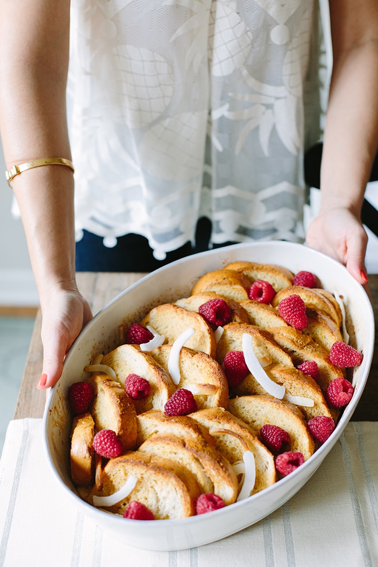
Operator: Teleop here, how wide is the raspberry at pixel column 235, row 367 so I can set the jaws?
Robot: About 2.0 cm, judging by the image.
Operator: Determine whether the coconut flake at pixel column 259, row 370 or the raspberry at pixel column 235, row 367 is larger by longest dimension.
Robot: The coconut flake, at its longest.
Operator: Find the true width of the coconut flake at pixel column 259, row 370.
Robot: Something like 1.0 cm.
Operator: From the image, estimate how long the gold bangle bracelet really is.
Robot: My estimate is 5.9 cm.
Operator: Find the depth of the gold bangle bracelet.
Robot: Roughly 72.6 cm from the viewpoint.
